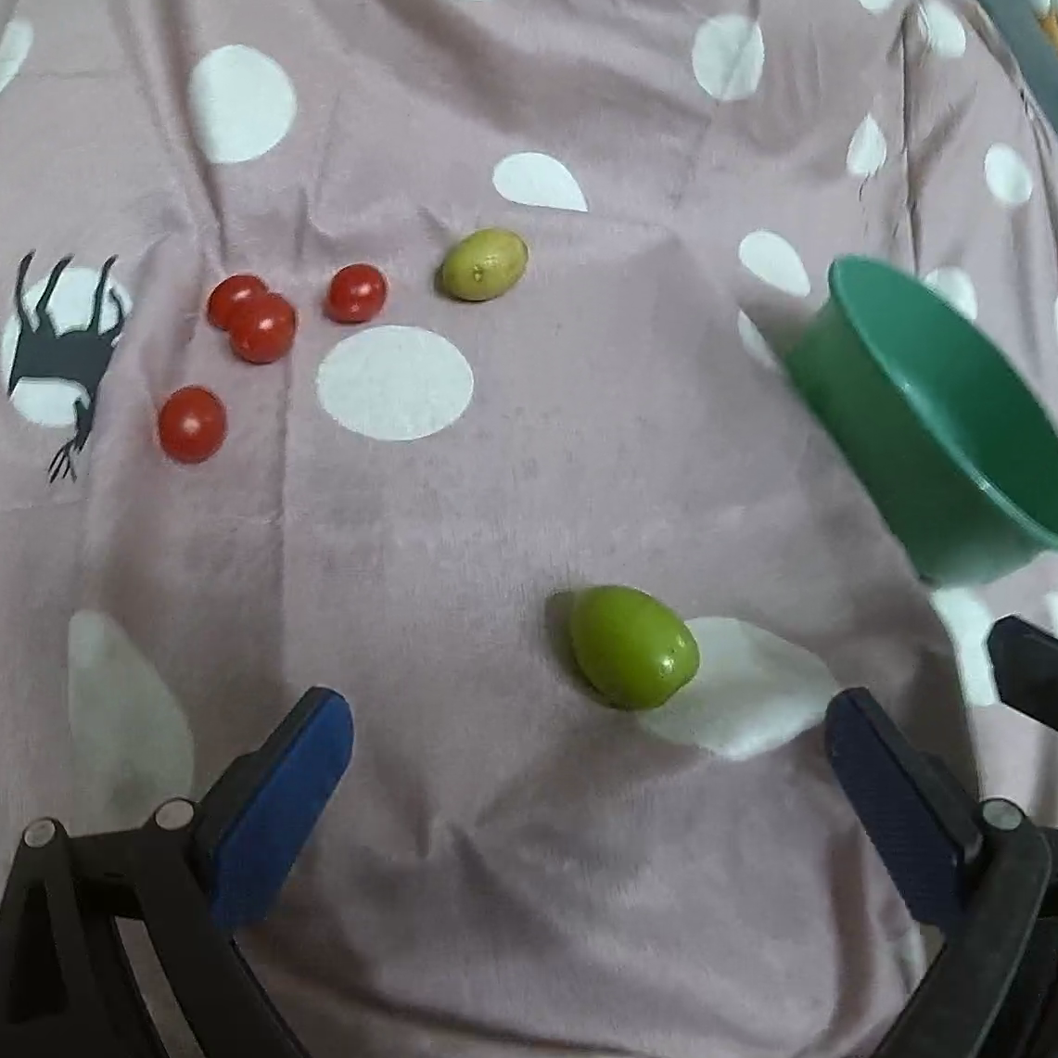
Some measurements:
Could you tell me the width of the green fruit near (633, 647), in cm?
4.3

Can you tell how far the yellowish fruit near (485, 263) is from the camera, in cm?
25.2

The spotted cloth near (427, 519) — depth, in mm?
197

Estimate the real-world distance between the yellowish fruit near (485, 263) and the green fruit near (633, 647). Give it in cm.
19.8

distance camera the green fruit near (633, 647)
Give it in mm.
163

